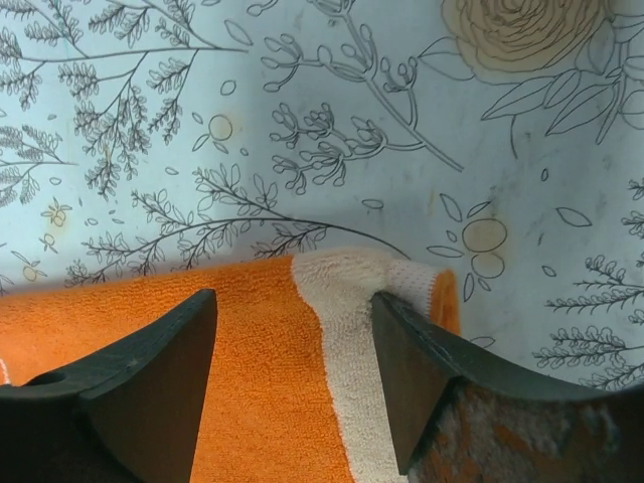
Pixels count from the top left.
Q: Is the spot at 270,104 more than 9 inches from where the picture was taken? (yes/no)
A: no
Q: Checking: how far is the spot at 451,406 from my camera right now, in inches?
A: Depth: 2.9 inches.
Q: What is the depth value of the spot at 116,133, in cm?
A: Estimated at 16.5 centimeters.
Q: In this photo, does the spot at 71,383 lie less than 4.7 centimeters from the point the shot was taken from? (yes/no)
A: no
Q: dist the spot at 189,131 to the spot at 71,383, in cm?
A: About 10.8 centimeters, straight-line.
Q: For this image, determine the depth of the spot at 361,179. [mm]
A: Looks like 143 millimeters.
